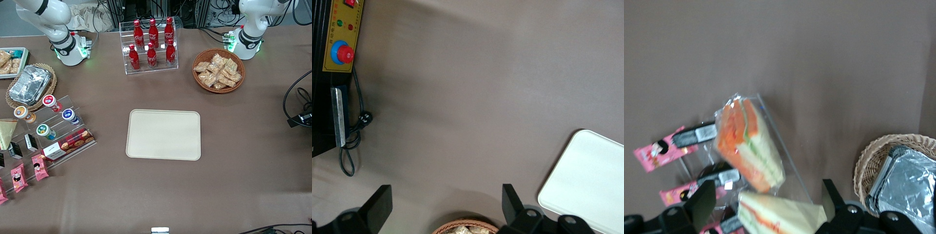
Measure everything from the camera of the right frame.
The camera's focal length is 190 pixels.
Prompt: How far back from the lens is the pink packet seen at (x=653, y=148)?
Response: 15 inches

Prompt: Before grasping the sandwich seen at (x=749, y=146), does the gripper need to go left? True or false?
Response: true

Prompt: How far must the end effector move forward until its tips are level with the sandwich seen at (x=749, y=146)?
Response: 2 inches

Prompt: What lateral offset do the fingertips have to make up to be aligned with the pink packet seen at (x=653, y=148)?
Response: left: 10 inches

